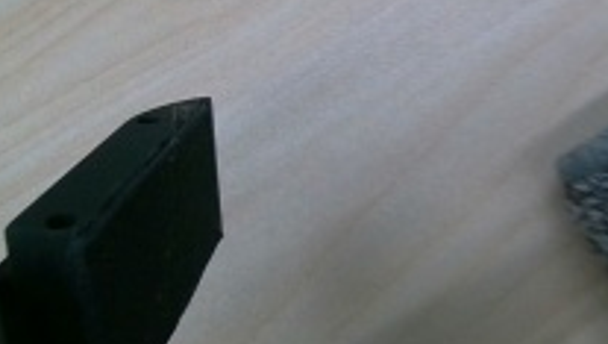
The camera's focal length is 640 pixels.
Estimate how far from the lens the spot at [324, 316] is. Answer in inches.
5.1 in
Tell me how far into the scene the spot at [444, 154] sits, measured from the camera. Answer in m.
0.127 m
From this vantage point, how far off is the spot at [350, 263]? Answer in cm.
12.9 cm
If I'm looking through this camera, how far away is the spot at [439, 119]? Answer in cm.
12.9 cm
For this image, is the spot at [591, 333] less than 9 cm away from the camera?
Nope
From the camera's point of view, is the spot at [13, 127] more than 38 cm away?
Nope
